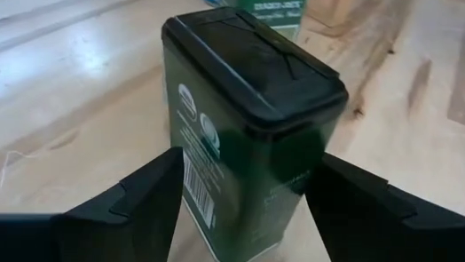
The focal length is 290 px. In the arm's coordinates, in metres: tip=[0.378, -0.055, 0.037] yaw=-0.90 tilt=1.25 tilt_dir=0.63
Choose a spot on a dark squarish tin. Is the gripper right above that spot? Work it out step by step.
Dark squarish tin: pixel (250, 118)
Going straight down, the gripper lands at: (234, 162)
Offset right in the picture ≈ -0.005 m (measured in the arm's xy plane; from this camera angle, the point appears right of the landing spot)
Offset up in the picture ≈ -0.024 m (measured in the arm's xy plane; from this camera angle, the point appears above the landing spot)
Picture right, in the arm's axes = (cos(yaw), sin(yaw)) = (cos(-0.90), sin(-0.90)) = (0.622, -0.783)
Picture up, in the arm's axes = (-sin(yaw), cos(yaw)) = (0.783, 0.622)
Move = offset right × picture right + offset up × picture up = -0.005 × (0.622, -0.783) + (-0.024) × (0.783, 0.622) = (-0.022, -0.011) m
Target = tip + move = (0.378, -0.055) + (-0.022, -0.011) = (0.356, -0.066) m
Length of the move = √((-0.022)² + (-0.011)²) = 0.025 m
Lined up (within 0.02 m)? 0.025 ≥ 0.02, so no
